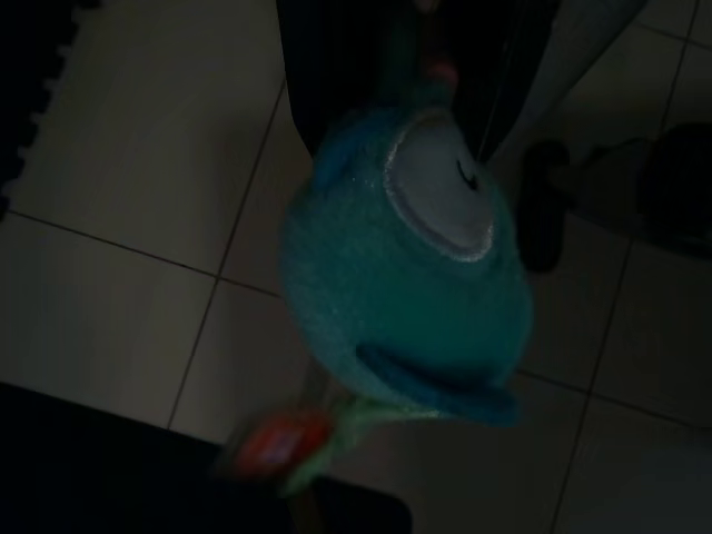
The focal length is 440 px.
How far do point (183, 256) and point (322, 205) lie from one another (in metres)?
0.631

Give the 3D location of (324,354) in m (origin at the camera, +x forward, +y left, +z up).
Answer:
(0.078, 0.006, -0.014)

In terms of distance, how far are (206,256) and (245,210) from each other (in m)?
0.090

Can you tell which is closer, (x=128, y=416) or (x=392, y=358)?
(x=392, y=358)

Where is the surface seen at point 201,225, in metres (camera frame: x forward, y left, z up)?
(0.657, 0.231, 0.074)

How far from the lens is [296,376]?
679 mm

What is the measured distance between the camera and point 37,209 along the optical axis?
64.6cm

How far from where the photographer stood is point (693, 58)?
28.08 inches

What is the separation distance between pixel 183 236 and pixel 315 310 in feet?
2.085

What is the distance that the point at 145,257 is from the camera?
650 mm

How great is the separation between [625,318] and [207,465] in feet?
2.242

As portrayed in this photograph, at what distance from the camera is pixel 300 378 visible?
680mm

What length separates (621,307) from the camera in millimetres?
694

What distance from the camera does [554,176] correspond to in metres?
0.628

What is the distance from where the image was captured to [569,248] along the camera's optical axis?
27.04 inches

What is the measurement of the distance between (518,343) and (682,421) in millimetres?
829

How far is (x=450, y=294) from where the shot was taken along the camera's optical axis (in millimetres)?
71

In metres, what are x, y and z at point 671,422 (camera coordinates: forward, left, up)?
(0.703, -0.509, -0.239)

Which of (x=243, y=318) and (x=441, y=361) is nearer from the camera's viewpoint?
(x=441, y=361)

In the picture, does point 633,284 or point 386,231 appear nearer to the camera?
point 386,231

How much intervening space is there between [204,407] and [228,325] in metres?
0.127
